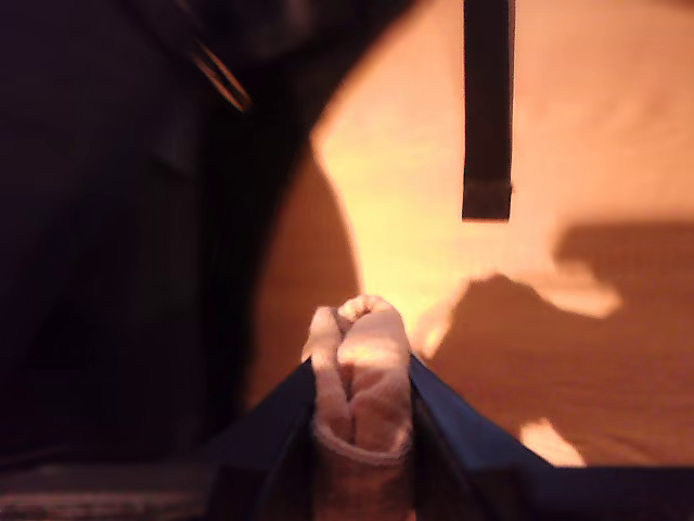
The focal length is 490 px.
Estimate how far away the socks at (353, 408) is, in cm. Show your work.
Real size ~ 2.0 cm
Opposite edges: (314, 411), (411, 406)
Size in the image = sqrt((411 - 314)**2 + (411 - 406)**2) = 97 px
Depth = focal length * real size / size in the image = 490 * 2.0 / 97 = 10.1 cm
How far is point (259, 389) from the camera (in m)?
0.297
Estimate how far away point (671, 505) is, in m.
0.052
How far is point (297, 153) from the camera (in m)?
0.326
